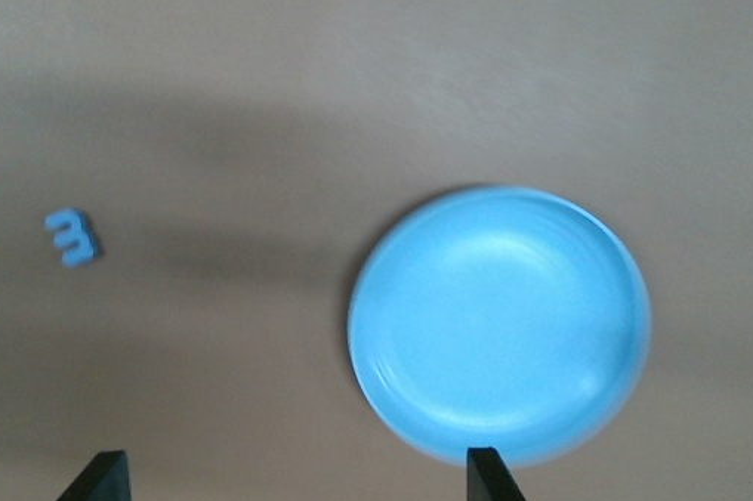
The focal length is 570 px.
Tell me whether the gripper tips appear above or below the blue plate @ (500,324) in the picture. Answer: below
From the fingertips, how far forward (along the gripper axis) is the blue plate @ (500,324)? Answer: 9.3 inches
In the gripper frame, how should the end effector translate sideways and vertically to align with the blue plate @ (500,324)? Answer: 5.0 inches right / 0.8 inches down
